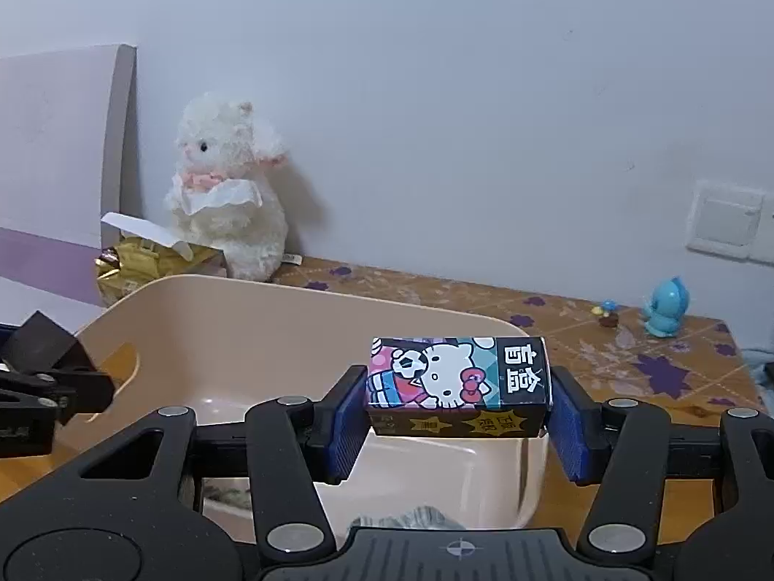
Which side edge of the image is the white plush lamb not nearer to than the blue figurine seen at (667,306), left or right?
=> right
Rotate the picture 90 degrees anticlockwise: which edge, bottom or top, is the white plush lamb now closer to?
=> bottom
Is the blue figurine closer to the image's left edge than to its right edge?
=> no
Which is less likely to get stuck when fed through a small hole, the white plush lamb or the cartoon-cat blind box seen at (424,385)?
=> the cartoon-cat blind box
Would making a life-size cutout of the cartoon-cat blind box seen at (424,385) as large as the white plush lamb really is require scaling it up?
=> yes
